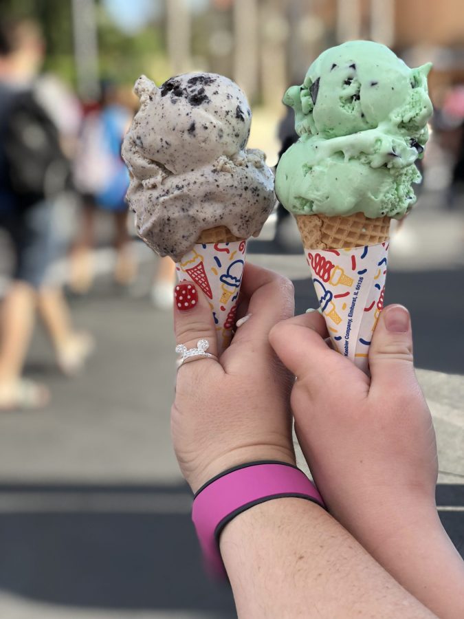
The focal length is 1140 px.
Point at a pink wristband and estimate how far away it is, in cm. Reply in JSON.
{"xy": [242, 498], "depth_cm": 60.2}
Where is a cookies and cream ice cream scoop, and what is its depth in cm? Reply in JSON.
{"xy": [194, 164], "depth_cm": 67.6}
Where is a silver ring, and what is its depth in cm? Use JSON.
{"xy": [193, 351], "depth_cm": 65.1}
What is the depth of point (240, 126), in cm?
67.8
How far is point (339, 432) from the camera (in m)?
0.61
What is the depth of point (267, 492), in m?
0.60
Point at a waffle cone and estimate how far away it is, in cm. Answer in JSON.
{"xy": [341, 231], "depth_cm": 65.3}
